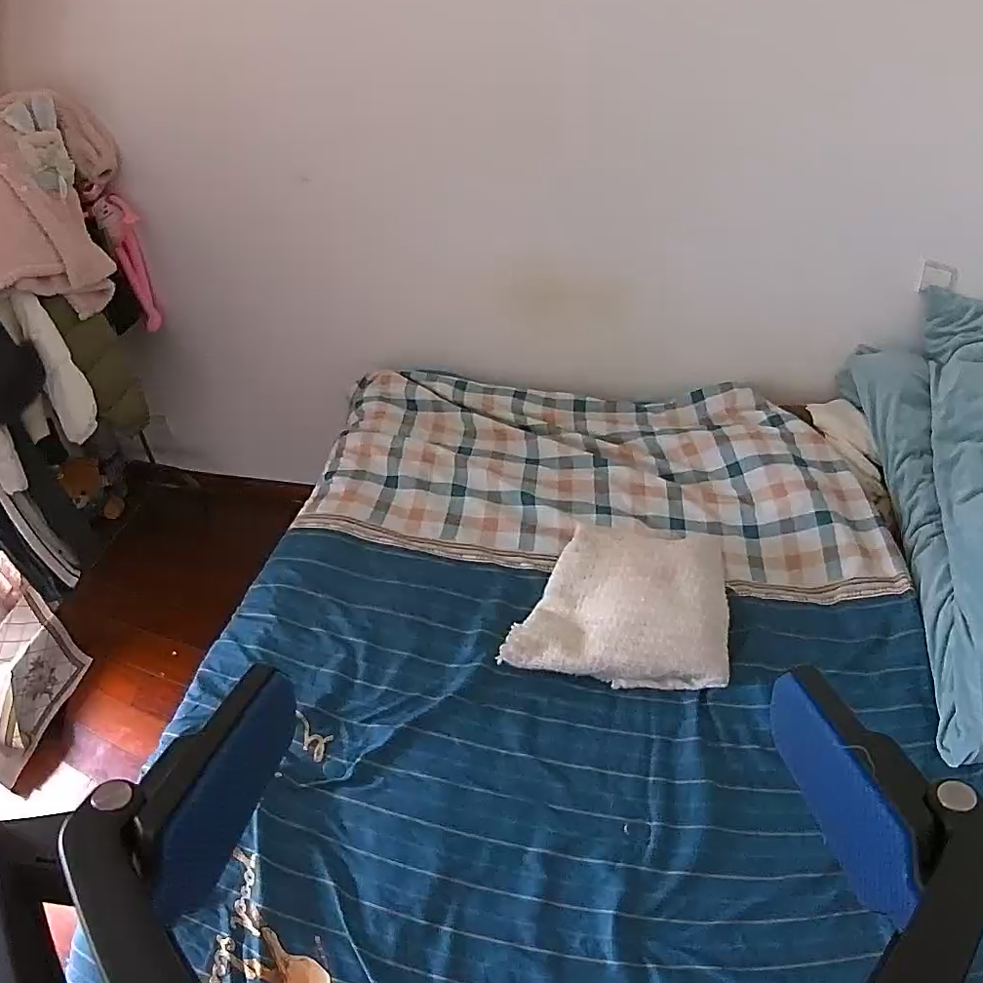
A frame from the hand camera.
**Exceeds 60 centimetres in width: the folded white fluffy garment located at (629,620)?**
nope

**Which is nearer in depth, the checked sheet located at (605,467) or the blue striped bedspread located at (527,828)?**
blue striped bedspread

**Say the depth of the folded white fluffy garment located at (629,620). Give it in cm. No need to be exact.**
79

**Straight-line distance, the blue striped bedspread located at (527,828) to the folded white fluffy garment located at (629,620)? Give it in cm. No need to be exact.**
31

